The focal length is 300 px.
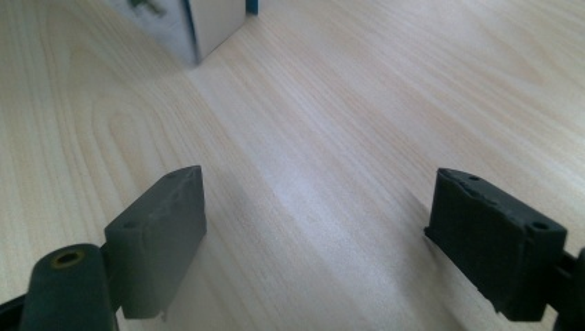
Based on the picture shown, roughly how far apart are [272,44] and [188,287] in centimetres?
11.5

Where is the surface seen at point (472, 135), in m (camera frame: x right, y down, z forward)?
(0.074, -0.012, 0.123)

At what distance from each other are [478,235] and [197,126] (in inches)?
4.10

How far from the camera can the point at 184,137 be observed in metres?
0.121

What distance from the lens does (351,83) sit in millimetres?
136

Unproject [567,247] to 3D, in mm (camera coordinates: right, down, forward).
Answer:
(93, 28, 101)

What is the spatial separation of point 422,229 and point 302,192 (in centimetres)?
4.4

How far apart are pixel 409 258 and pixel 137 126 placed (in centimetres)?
11.6

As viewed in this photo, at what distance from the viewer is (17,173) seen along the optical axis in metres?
0.113

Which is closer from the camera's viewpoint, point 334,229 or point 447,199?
point 447,199

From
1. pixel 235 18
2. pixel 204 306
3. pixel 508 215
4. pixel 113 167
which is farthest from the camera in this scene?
pixel 235 18

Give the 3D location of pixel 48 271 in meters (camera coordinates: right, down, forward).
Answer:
(-0.042, 0.018, 0.052)

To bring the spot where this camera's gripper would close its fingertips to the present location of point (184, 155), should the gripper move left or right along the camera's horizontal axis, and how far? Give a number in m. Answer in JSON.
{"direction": "left", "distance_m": 0.051}

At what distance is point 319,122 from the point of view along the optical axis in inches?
4.94

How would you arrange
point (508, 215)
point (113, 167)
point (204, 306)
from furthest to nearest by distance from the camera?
point (113, 167) > point (204, 306) > point (508, 215)

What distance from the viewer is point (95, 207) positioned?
107 millimetres

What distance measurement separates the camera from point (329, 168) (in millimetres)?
115

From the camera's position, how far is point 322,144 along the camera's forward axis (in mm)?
120

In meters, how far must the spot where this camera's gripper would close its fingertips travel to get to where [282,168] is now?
0.014

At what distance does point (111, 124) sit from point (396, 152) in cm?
11.7

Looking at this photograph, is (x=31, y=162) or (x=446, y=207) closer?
(x=446, y=207)

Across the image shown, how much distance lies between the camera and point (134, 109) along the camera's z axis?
12.8 centimetres

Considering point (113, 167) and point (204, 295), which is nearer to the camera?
point (204, 295)

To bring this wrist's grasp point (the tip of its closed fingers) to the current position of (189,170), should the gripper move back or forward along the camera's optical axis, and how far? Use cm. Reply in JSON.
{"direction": "back", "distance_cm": 3.1}

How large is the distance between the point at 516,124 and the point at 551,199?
0.034m

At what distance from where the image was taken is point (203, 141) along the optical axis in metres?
0.120

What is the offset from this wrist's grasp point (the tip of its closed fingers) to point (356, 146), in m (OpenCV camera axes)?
(0.017, -0.014, 0.007)
